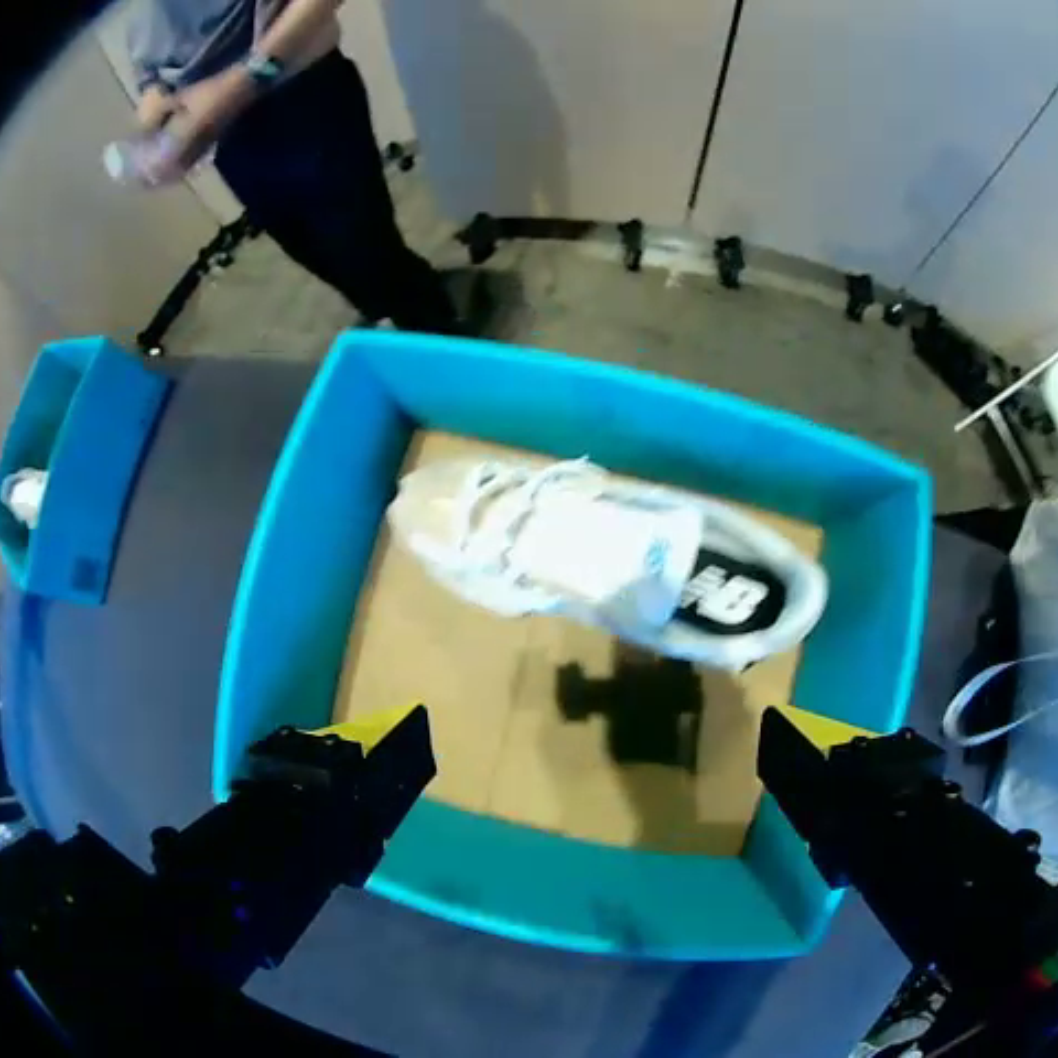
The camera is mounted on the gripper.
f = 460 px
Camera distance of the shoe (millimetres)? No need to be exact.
246
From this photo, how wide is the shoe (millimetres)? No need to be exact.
83
